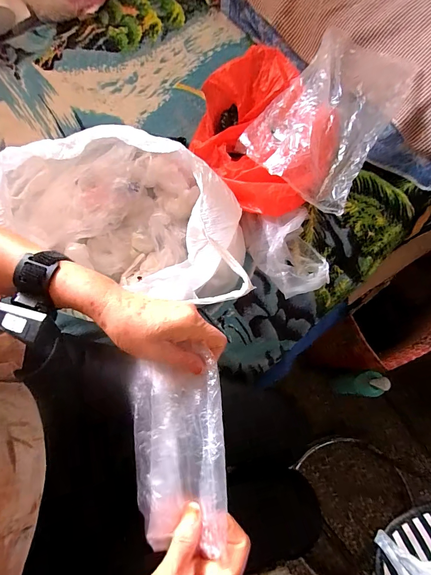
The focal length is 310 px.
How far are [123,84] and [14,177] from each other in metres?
0.357

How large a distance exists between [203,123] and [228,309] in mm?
387

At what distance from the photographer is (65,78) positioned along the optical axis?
65.7 centimetres

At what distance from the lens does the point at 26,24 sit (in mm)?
683

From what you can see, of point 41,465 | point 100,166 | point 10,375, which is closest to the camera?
point 41,465

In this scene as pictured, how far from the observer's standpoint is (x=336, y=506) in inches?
34.74

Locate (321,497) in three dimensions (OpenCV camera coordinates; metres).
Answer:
(0.306, 0.609, 0.897)

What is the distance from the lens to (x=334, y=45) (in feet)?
1.735

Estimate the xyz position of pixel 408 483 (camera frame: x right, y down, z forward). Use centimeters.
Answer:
(52.5, 53.3, 84.2)

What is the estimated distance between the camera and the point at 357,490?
878mm

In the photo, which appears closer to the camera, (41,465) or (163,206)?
(41,465)

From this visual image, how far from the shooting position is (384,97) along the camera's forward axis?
1.756 feet

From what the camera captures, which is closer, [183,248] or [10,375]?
[10,375]

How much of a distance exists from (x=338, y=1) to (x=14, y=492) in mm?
877

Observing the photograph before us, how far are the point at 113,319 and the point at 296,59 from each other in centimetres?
66.2

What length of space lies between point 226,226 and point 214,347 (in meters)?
0.198

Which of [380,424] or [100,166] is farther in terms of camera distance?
[380,424]

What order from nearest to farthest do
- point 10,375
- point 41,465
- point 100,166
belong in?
point 41,465, point 10,375, point 100,166

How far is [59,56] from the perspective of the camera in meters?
0.678

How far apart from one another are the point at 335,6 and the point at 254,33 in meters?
0.176

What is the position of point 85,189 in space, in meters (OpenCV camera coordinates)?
(-0.216, -0.164, 0.516)

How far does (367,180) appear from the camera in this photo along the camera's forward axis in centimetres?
61.7

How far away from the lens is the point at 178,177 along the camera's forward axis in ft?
1.751
